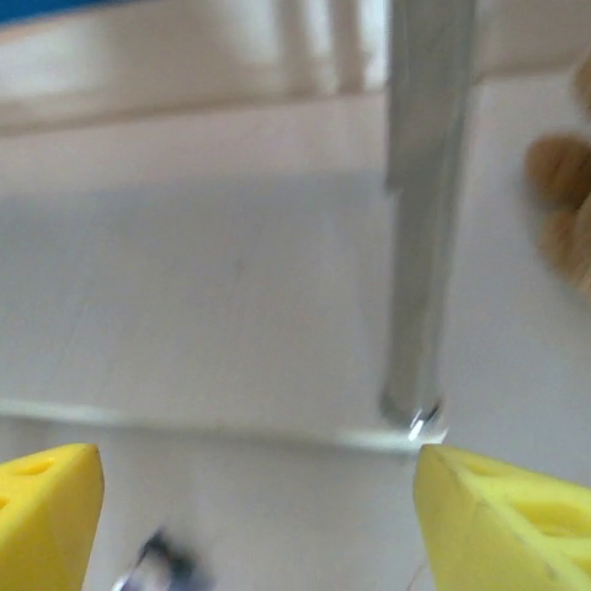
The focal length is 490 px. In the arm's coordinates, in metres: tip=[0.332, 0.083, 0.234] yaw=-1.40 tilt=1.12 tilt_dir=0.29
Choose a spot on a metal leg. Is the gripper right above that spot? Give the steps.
Metal leg: pixel (431, 30)
Where the gripper would land: (350, 589)
Gap right in the image ≈ 0.046 m
Gap up in the image ≈ 0.075 m
Image right, in the arm's axes = (cos(yaw), sin(yaw)) = (cos(-1.40), sin(-1.40)) = (0.170, -0.985)
Image up, in the arm's axes = (-sin(yaw), cos(yaw)) = (0.985, 0.170)
Move = gap right × image right + gap up × image up = 0.046 × (0.170, -0.985) + 0.075 × (0.985, 0.170) = (0.082, -0.033) m
Goal = tip + move = (0.332, 0.083) + (0.082, -0.033) = (0.414, 0.050) m
Length of the move = √(0.082² + (-0.033)²) = 0.088 m
Lined up (within 0.02 m)? 0.088 ≥ 0.02, so no
